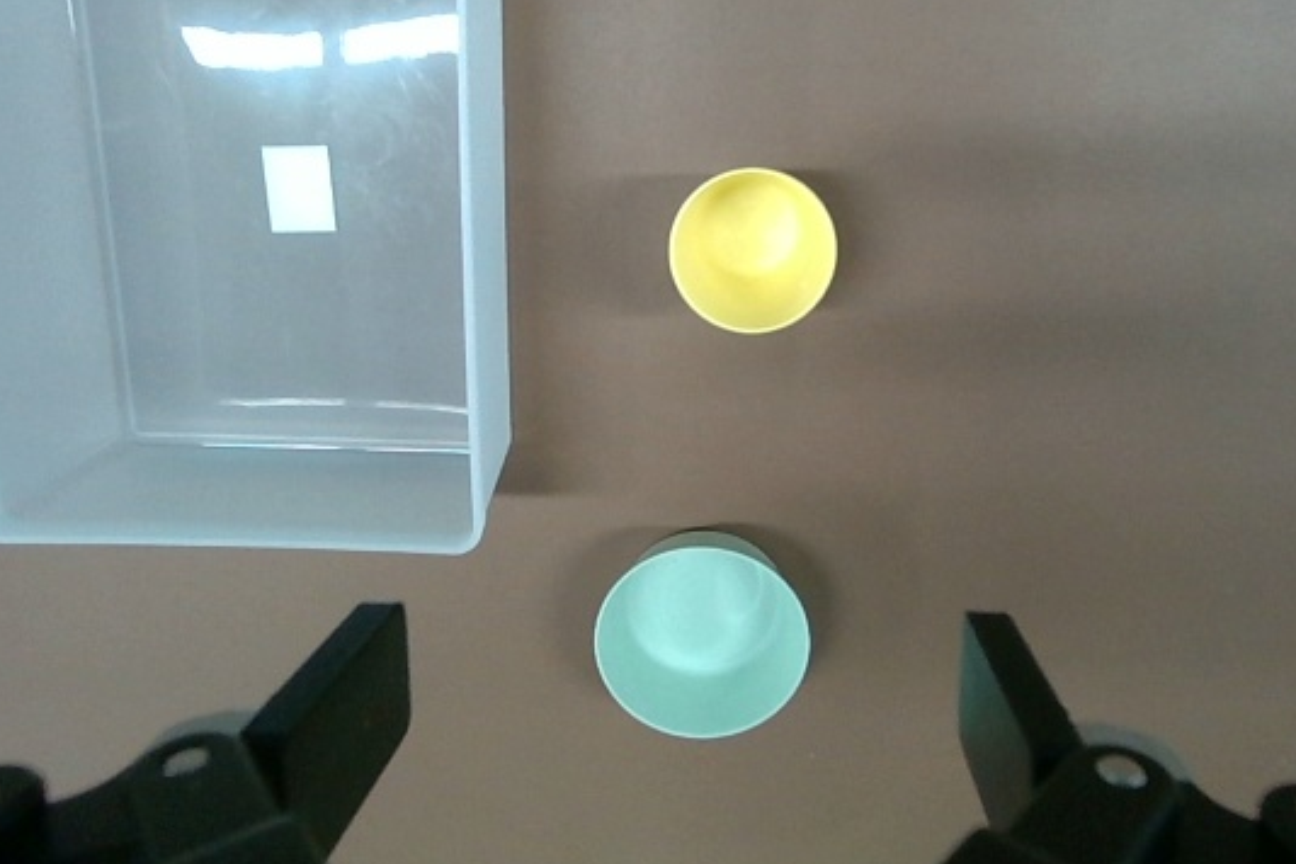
Question: Would you say the bowl is wider than 240 millimeters?
Answer: No.

Question: What is the depth value of the bowl? Roughly is fine.
Answer: 568 millimeters.

Question: Estimate the distance that separates the cup at (748,248) and the bowl at (702,637). Roughly is fine.
Answer: 239 millimeters.

Question: The cup is how far from the camera? Roughly is fine.
Answer: 513 millimeters.

